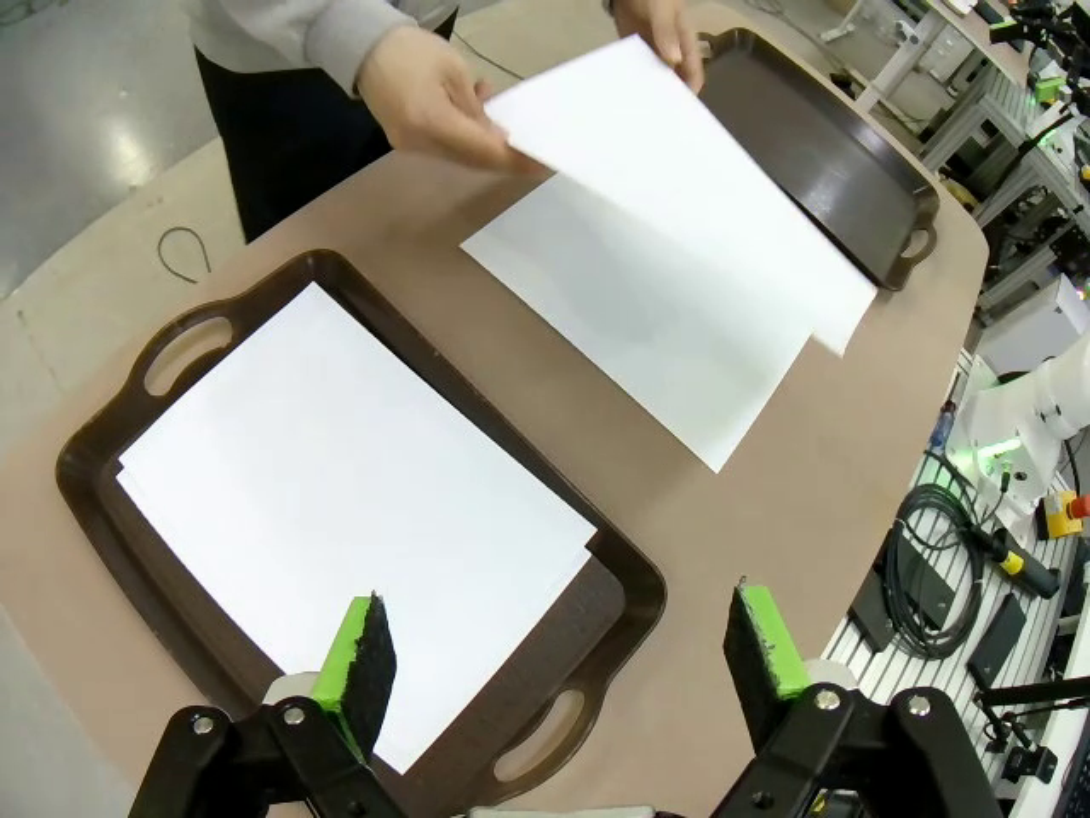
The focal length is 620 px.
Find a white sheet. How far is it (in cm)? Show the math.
Pixel: (596, 273)
Edges: (531, 193), (766, 401)
Apparent span = sqrt((766 - 531)**2 + (401 - 193)**2) = 314 px
Real span ~ 29.3 cm
Distance from the camera = focal length * real span / apparent span = 620 * 29.3 / 314 = 57.9 cm
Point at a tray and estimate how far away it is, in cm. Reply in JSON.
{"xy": [588, 634], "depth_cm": 42.6}
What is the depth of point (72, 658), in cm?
32.8
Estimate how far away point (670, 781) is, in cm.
40.0
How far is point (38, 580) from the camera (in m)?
0.339
